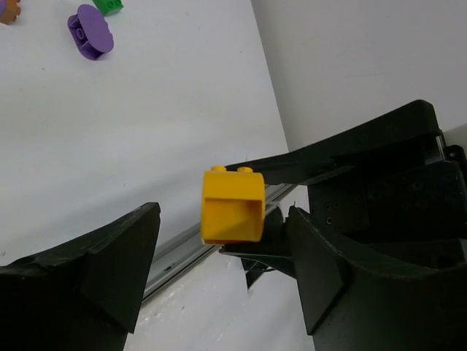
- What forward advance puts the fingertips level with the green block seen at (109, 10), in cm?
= 37.4
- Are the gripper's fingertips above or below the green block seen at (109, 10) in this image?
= below
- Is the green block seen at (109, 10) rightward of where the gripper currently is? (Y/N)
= N
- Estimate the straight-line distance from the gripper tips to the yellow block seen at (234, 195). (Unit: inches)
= 0.5
